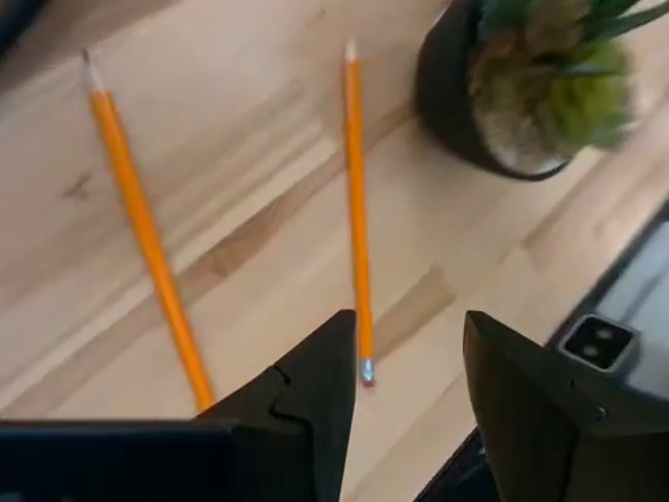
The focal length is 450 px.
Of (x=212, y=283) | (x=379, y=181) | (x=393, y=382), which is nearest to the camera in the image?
(x=212, y=283)

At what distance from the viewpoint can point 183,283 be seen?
0.682 ft

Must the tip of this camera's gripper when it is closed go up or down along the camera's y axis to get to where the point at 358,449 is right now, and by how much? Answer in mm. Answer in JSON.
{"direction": "down", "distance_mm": 105}

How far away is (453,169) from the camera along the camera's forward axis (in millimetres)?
268

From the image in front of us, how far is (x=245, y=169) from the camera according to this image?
21.6cm

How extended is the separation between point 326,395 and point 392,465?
26.1 centimetres

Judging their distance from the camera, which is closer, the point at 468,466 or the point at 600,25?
the point at 600,25

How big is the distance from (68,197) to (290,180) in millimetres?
91

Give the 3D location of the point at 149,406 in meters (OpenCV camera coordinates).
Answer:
(-0.084, 0.072, 0.215)

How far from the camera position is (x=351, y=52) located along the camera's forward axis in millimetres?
225

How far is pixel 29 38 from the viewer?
0.17 m

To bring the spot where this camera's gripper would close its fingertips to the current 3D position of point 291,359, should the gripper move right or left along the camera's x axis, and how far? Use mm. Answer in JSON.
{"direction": "left", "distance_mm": 28}

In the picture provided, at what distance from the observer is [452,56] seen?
19.4cm

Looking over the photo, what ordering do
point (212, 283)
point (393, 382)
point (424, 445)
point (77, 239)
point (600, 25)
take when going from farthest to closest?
point (424, 445) > point (393, 382) > point (212, 283) > point (77, 239) > point (600, 25)

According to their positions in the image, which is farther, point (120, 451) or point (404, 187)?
point (404, 187)

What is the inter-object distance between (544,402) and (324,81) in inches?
7.72

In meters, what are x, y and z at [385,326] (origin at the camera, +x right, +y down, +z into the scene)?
(0.031, 0.045, 0.267)

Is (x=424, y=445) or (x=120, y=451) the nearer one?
(x=120, y=451)

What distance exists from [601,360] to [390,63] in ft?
0.86

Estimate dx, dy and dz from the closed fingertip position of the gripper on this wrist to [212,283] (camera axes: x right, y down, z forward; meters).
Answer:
(-0.076, -0.005, 0.106)

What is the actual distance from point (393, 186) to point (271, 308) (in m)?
0.09

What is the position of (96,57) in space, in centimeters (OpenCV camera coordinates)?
(-9.1, -7.4, 18.2)

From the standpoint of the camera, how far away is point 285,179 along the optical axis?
221 millimetres

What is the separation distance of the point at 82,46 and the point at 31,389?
0.14 metres

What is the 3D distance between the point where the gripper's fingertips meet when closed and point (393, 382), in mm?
187

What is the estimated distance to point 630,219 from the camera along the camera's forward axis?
0.37 meters

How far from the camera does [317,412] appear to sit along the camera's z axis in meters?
0.07
